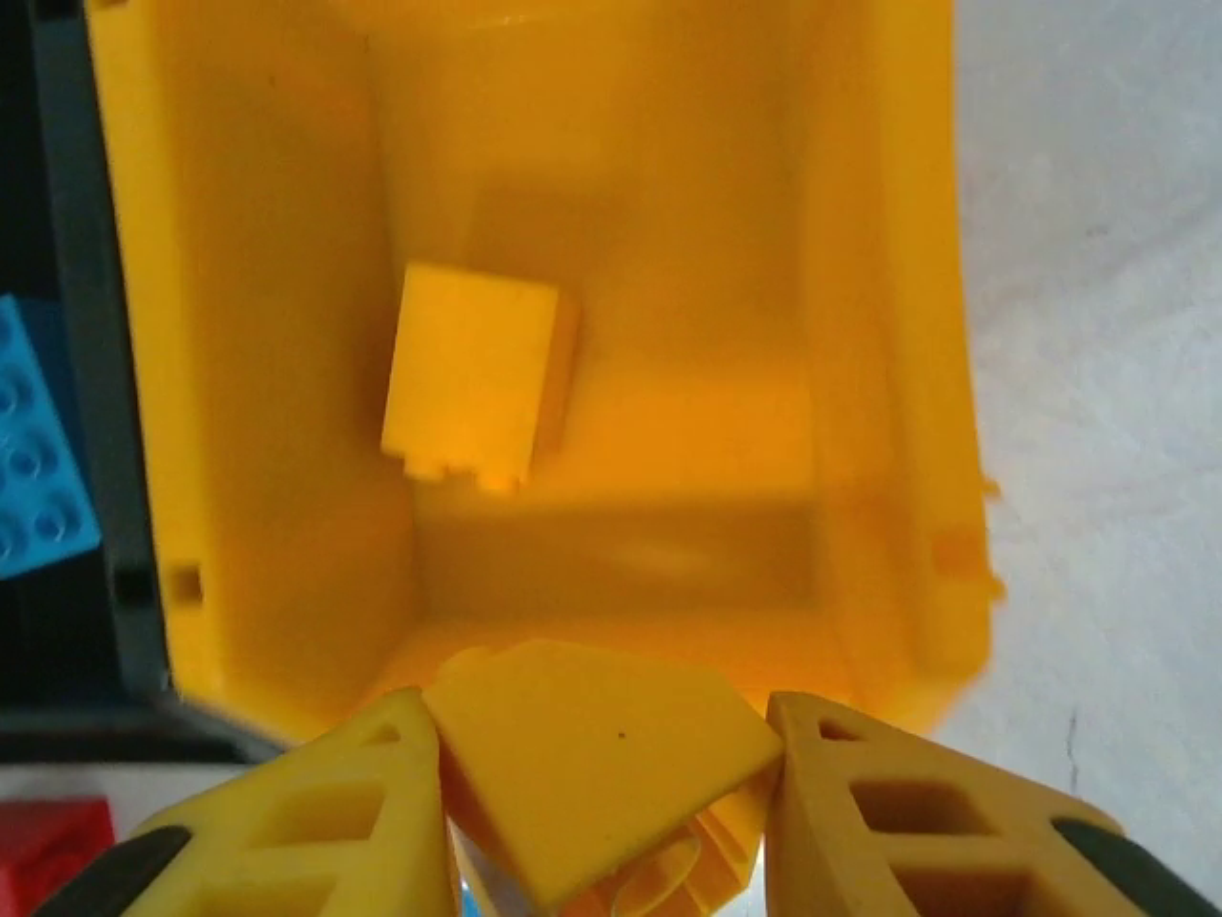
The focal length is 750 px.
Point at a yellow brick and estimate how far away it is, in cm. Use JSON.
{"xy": [478, 400], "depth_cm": 15.0}
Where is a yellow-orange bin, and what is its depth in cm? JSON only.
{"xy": [753, 507], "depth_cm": 17.6}
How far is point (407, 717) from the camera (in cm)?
8.1
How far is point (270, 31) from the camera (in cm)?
13.4
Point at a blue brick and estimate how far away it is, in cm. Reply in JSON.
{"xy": [48, 524], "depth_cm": 18.1}
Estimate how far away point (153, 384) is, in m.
0.110
